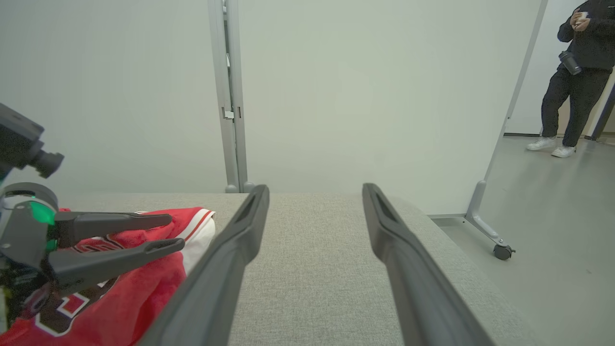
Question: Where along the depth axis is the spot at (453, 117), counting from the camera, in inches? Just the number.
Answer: 32.3

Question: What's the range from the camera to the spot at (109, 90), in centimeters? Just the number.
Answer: 64.4

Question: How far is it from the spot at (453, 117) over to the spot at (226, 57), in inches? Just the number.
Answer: 30.3

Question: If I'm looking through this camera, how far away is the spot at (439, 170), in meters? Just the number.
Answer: 0.902

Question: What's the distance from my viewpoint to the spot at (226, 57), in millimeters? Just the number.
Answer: 654

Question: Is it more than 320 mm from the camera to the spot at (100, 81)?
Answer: Yes

